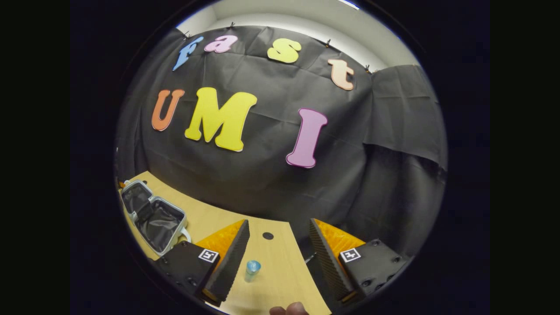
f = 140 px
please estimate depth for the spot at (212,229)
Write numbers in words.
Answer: Twenty-one inches
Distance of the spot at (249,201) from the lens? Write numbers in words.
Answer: Twenty-nine inches
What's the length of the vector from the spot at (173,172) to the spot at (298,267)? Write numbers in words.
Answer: Thirty-two inches
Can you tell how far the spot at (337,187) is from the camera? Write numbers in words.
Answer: Thirty inches
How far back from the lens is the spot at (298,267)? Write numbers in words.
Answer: Seventeen inches
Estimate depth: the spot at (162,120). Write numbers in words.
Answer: Twenty-two inches
